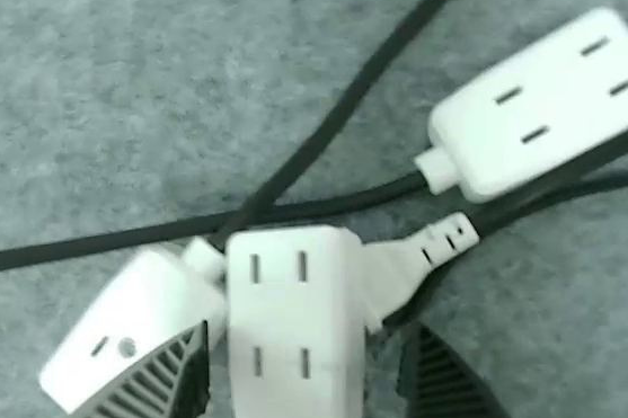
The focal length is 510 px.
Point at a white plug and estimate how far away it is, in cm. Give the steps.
Location: (549, 104)
Edges: (502, 62), (560, 163)
Apparent size = sqrt((560 - 502)**2 + (163 - 62)**2) = 116 px
Actual size ~ 3.1 cm
Depth = focal length * actual size / apparent size = 510 * 3.1 / 116 = 13.6 cm
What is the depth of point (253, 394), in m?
0.130
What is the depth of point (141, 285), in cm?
13.6
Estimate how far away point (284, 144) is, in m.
0.159
